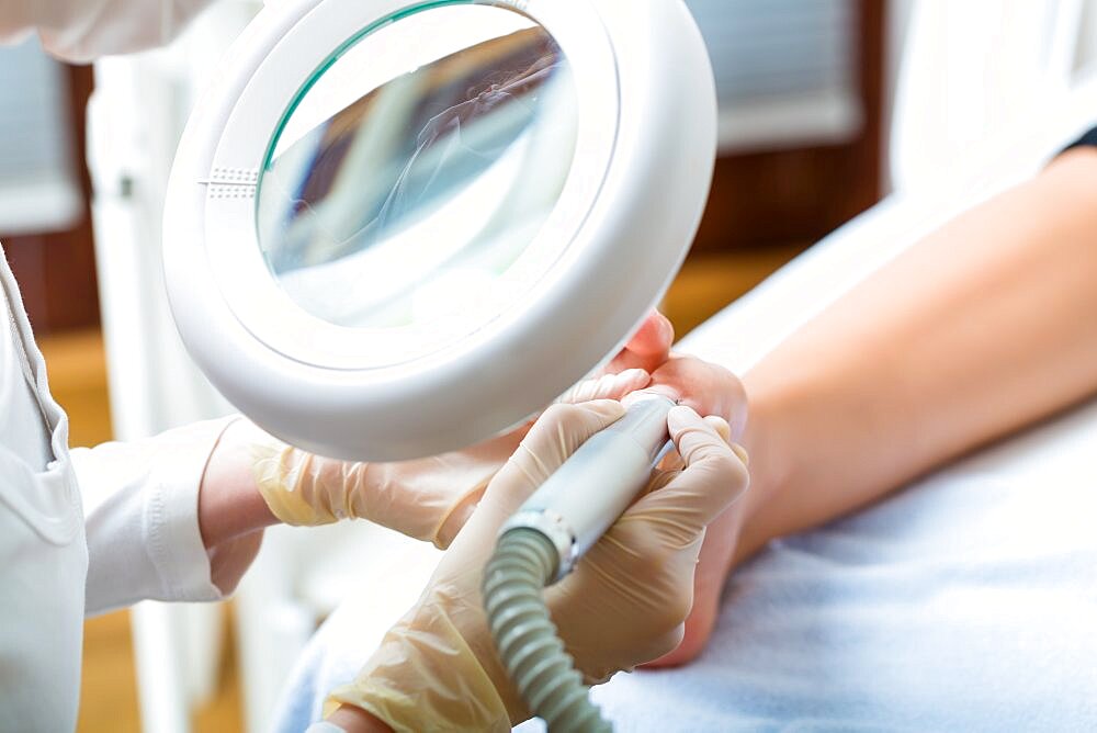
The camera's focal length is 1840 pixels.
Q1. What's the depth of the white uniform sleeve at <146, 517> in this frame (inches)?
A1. 44.6 in

